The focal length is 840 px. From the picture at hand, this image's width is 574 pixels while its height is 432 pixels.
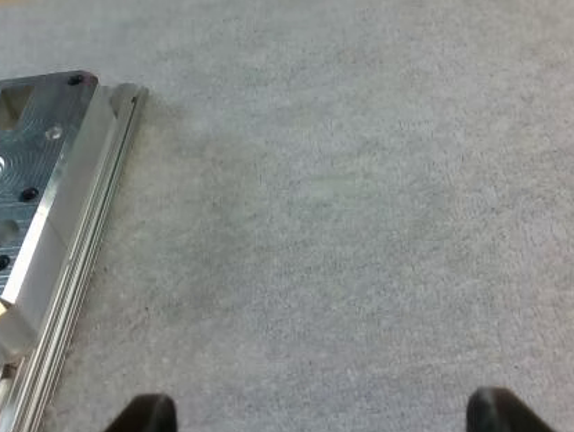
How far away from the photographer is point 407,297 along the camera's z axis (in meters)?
0.407

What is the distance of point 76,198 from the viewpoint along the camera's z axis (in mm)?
456

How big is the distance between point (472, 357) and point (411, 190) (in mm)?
111

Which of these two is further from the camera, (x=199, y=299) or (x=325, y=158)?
(x=325, y=158)

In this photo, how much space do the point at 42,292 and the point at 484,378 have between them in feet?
0.695

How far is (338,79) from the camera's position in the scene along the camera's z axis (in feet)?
1.764

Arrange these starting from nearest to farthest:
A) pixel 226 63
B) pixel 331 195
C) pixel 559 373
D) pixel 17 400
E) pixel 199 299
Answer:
pixel 559 373, pixel 17 400, pixel 199 299, pixel 331 195, pixel 226 63

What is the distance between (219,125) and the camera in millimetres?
531

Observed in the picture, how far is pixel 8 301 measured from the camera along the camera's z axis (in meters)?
0.386

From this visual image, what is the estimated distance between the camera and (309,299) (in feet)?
1.374

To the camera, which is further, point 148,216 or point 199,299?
point 148,216

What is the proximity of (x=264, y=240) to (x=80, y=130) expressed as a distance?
0.122 metres

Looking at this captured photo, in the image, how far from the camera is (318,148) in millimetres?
495

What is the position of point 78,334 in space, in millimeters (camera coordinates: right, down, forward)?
(-108, 61, 437)

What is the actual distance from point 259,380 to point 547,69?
0.254m

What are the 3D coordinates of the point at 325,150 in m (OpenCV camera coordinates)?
(0.023, -0.038, 0.492)

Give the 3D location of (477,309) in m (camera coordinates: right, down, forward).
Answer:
(0.088, 0.043, 0.393)

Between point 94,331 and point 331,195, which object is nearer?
point 94,331

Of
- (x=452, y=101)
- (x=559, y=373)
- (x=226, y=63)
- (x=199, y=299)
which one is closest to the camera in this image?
(x=559, y=373)

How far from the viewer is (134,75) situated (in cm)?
59.2

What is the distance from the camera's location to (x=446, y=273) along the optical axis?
1.347 ft

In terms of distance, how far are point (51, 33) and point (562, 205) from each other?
0.420 m

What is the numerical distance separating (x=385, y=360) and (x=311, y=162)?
14.5 centimetres
